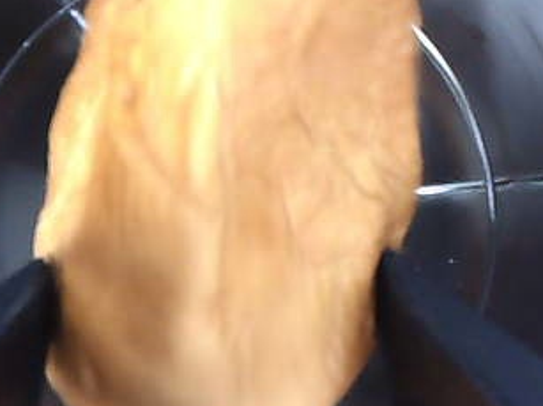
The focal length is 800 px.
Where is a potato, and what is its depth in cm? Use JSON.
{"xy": [234, 175], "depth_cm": 10.2}
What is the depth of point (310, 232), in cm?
10.9
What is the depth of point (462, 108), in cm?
17.2
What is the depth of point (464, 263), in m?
0.174
